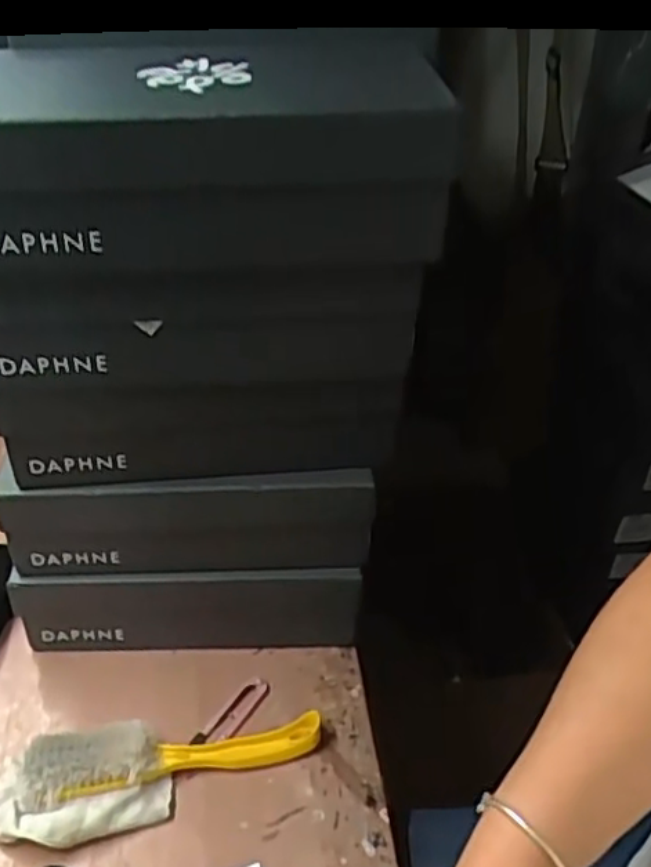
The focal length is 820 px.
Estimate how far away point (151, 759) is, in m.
0.627
